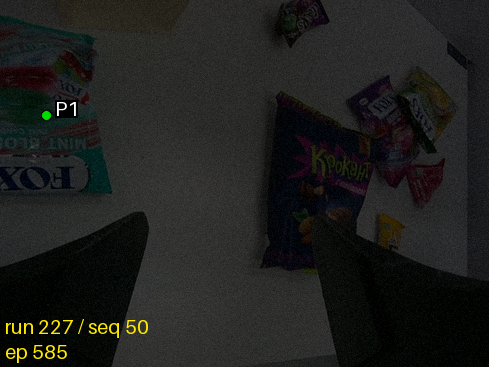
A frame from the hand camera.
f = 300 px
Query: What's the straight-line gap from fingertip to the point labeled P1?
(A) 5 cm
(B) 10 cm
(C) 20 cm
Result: (C)
